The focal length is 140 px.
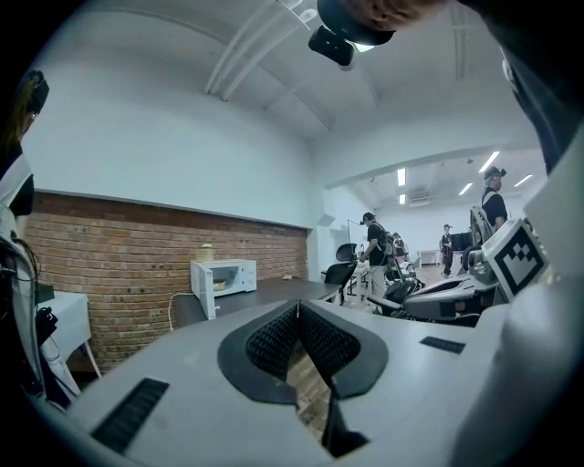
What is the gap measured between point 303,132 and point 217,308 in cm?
265.3

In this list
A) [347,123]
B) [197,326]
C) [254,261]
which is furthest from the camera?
[347,123]

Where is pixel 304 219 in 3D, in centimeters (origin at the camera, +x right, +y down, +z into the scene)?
(14.0, -20.5, 190.3)

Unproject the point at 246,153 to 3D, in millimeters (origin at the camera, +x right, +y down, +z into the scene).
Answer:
(-500, -849, 1292)

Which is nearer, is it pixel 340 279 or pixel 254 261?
pixel 254 261

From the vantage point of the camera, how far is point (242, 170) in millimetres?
1246

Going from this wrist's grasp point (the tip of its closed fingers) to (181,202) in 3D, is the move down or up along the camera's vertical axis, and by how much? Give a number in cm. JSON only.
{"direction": "up", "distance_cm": 28.3}

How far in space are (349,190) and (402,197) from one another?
7.389ft

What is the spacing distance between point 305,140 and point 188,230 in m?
2.311

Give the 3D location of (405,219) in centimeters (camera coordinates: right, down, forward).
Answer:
(422.6, -55.9, 439.4)

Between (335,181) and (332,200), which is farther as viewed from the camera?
(332,200)

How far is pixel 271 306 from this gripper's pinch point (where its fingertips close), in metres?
0.028

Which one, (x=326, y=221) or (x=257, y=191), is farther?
(x=326, y=221)

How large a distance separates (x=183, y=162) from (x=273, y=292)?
49.30 inches

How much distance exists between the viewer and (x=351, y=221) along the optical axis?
9.226ft

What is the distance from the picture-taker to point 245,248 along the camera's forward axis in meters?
1.352

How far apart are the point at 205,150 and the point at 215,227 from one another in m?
0.701

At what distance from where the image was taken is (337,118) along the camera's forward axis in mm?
1886

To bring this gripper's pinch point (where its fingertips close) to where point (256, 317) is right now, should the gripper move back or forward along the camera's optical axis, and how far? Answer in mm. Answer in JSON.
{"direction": "back", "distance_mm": 31}

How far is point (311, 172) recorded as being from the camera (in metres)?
2.161

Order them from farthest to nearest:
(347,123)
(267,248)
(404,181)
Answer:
(404,181) > (347,123) > (267,248)

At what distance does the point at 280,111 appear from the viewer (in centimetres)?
160.9

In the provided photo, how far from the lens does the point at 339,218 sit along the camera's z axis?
2725mm

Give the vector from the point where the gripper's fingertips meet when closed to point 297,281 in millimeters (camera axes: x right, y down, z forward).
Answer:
(30, 439, 1273)

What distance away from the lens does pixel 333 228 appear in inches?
96.96

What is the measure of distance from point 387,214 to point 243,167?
5537 mm

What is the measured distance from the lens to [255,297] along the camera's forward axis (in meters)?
0.887
